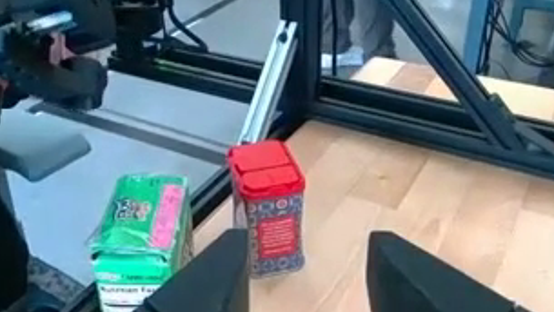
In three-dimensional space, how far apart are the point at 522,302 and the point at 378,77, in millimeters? Roughly 374 mm.
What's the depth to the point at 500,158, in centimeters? It's 56.5 cm away.
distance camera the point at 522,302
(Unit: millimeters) It's about 425 mm away.
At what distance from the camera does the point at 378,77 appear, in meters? Roughly 0.736 m.
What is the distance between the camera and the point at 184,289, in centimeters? It's 7.9 cm away.
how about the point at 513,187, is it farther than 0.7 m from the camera No
